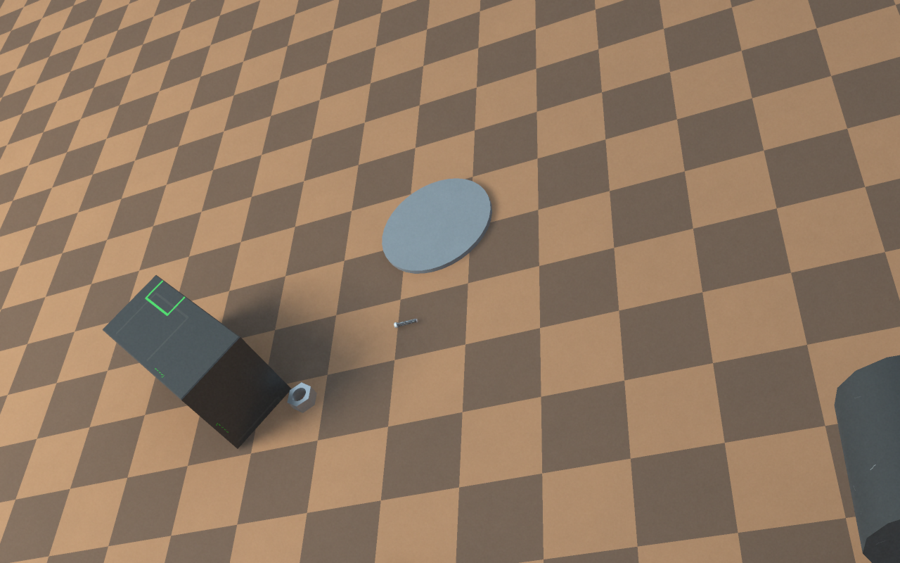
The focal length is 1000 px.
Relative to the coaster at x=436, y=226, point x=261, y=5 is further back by 38.3 cm.
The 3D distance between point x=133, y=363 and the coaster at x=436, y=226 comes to 30.8 cm.
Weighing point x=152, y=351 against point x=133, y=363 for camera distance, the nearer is point x=152, y=351.
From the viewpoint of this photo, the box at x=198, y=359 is 75.2 cm away.
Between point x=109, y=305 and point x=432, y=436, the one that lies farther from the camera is point x=109, y=305.
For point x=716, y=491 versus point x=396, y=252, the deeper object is point x=396, y=252.
